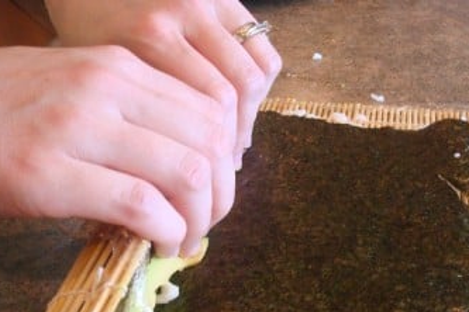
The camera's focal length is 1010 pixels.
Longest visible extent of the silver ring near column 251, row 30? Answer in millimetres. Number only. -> 17
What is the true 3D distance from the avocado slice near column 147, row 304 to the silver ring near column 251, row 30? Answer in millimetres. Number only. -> 140
